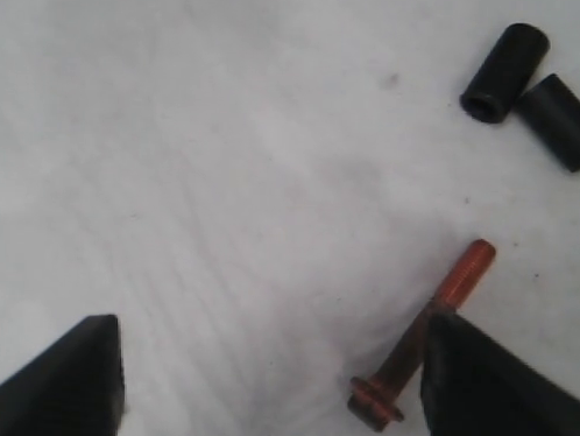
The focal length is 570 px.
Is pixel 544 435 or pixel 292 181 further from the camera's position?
pixel 292 181

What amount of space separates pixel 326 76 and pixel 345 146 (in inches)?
1.12

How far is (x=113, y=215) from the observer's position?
0.205 meters

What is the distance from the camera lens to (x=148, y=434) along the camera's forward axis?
0.636 ft

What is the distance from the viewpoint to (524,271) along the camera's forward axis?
0.210 m

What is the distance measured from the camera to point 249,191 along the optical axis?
21.0 centimetres

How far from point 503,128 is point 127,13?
0.150 meters

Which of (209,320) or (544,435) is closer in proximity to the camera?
(544,435)

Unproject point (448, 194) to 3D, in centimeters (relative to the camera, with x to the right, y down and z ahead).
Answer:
(5.8, -0.9, 21.3)

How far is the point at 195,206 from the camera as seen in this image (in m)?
0.208

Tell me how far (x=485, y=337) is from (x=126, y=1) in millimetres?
183

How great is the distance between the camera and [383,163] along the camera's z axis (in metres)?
0.214

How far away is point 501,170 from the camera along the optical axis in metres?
0.216

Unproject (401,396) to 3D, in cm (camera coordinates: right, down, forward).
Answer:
(3.8, 6.1, 20.0)

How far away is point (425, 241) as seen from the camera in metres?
0.210

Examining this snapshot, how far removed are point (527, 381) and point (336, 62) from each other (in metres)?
0.155

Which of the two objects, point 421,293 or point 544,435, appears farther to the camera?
point 421,293

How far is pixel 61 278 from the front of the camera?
0.659ft

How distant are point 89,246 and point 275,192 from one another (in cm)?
6.9

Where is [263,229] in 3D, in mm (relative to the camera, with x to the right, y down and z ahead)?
(-10, 4, 208)

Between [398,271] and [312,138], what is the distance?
5.8 centimetres
